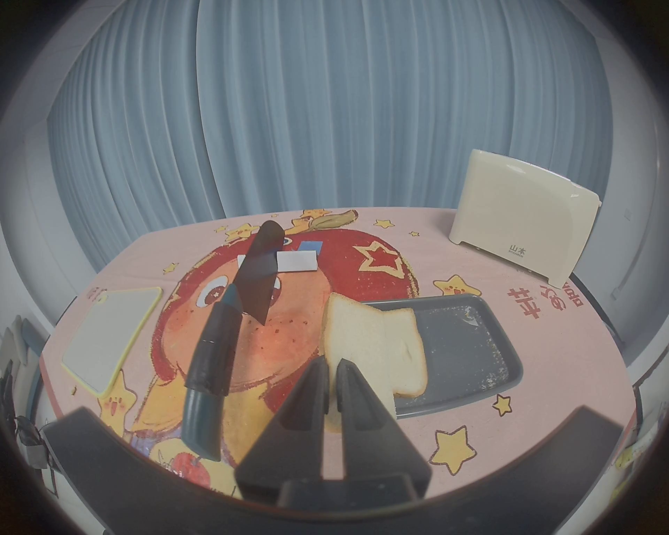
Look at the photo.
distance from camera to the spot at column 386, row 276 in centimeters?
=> 23 cm
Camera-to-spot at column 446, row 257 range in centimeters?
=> 25 cm
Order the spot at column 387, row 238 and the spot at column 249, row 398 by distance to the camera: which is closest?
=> The spot at column 249, row 398
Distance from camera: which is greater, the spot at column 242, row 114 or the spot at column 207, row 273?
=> The spot at column 242, row 114
